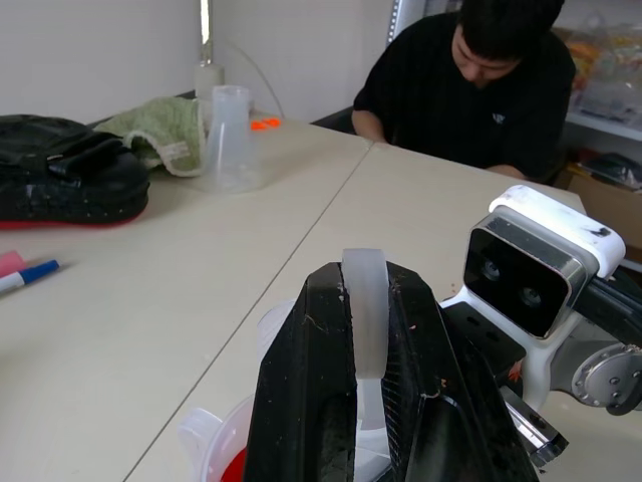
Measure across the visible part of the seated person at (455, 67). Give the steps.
Physical size ≈ 44.2 cm
Opposite edges: (385, 49), (569, 96)
Size in the image = √((569 - 385)² + (96 - 49)²) = 190 px
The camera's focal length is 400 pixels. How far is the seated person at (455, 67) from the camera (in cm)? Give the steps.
Depth = focal length × physical size / size in the image = 400 × 44.2 / 190 = 93.1 cm
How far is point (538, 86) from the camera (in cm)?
87.5
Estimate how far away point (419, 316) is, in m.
0.07
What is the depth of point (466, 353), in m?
0.07
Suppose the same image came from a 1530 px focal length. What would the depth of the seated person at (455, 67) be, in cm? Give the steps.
Depth = focal length × physical size / size in the image = 1530 × 44.2 / 190 = 355.9 cm
